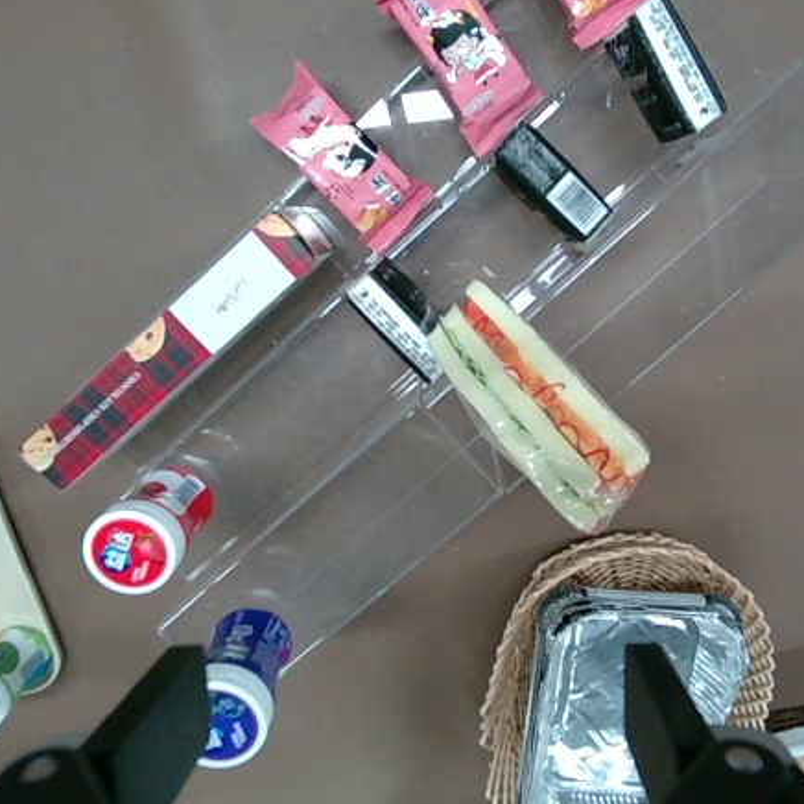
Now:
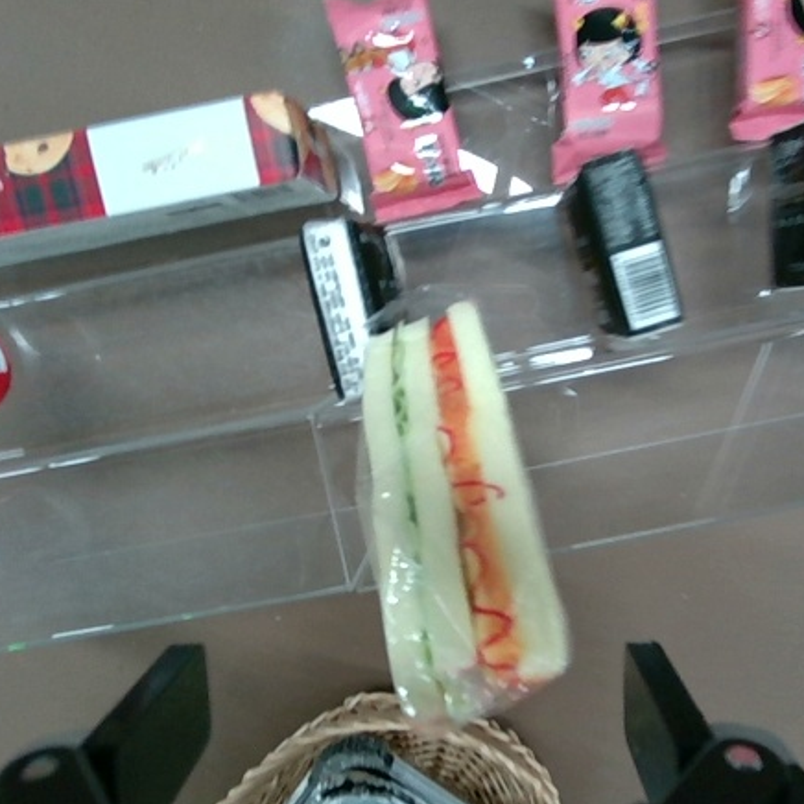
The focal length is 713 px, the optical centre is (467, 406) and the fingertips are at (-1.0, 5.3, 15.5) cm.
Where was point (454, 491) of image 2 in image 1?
[536, 399]
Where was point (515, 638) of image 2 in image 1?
[614, 458]
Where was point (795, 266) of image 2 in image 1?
[667, 129]
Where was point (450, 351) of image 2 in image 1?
[482, 317]
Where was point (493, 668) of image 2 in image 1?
[611, 480]
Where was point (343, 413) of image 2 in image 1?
[437, 391]
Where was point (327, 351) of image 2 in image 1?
[403, 358]
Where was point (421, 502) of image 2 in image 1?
[520, 416]
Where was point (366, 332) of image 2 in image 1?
[422, 335]
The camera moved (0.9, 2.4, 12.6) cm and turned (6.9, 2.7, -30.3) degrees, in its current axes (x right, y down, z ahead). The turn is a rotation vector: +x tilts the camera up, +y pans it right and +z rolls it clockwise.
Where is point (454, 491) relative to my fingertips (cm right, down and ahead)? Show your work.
In image 1: (536, 399)
Lens distortion: small
Without the rotation = (536, 399) rotated by (-6.9, -2.7, 30.3) degrees = (476, 508)
Parallax in x = 476 - 454 = 22 px
Pixels from centre = 476 - 467 = 9 px
Depth = (focal length × move right - pixels from centre × move ahead) / parallax = (713 × 0.9 - 9 × 12.6) / 22 = (641.7 - 113.4) / 22 = 528.3 / 22 = 24.0 cm
Right of the camera = (x - centre x) × depth / focal length = (454 - 467) × 24.0 / 713 = -0.4 cm
Down from the camera = (y - centre y) × depth / focal length = (491 - 406) × 24.0 / 713 = 2.9 cm
From the fingertips = (right, down, depth) - fingertips = (-0.4, 2.9, 24.0) - (-1.0, 5.3, 15.5) = (0.6, -2.4, 8.5) cm
Is that point where the fingertips would close? no
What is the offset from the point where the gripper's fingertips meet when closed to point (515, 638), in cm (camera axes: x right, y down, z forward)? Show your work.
In image 1: (614, 458)
Lens distortion: small
Without the rotation = (614, 458) rotated by (-6.9, -2.7, 30.3) degrees = (514, 601)
Parallax in y = 601 - 638 = -37 px
Pixels from centre = 601 - 406 = 195 px
Depth = (focal length × move down - pixels from centre × move ahead) / parallax = (713 × 2.4 - 195 × 12.6) / (-37) = (1711.2 - 2457) / (-37) = -745.8 / (-37) = 20.2 cm
Right of the camera = (x - centre x) × depth / focal length = (515 - 467) × 20.2 / 713 = 1.4 cm
Down from the camera = (y - centre y) × depth / focal length = (638 - 406) × 20.2 / 713 = 6.6 cm
From the fingertips = (right, down, depth) - fingertips = (1.4, 6.6, 20.2) - (-1.0, 5.3, 15.5) = (2.4, 1.3, 4.7) cm
Is that point where the fingertips would close? no
